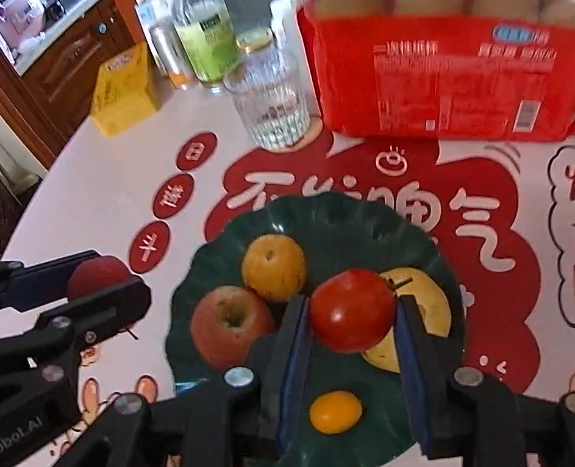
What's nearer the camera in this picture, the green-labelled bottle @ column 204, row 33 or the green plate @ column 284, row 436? That's the green plate.
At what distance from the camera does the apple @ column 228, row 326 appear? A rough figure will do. Estimated at 26cm.
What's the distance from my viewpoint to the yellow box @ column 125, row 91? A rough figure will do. 50cm.
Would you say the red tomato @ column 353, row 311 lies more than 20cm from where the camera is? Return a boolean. False
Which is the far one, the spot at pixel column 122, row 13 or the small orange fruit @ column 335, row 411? The spot at pixel column 122, row 13 is further away.
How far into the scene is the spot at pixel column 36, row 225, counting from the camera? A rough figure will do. That's 47cm.
